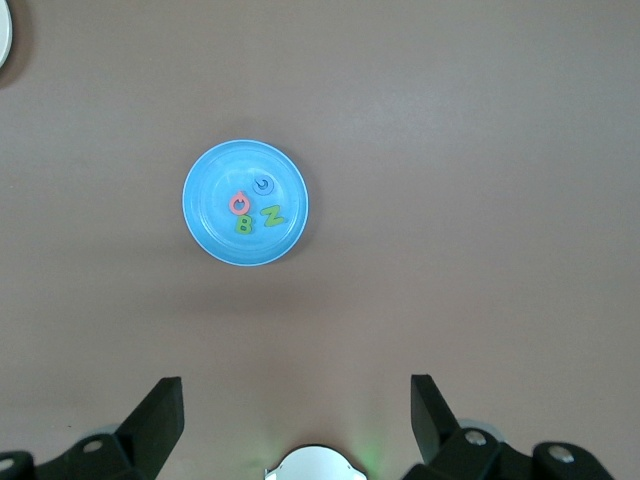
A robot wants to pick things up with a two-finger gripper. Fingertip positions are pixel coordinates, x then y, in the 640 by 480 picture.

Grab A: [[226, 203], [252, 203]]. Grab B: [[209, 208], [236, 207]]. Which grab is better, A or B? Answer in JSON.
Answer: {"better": "A", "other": "too_narrow"}

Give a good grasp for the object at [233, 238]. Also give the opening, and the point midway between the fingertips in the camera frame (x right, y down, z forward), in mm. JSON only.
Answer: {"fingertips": [[217, 199], [262, 208]], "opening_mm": 75, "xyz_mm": [-133, -61, 627]}

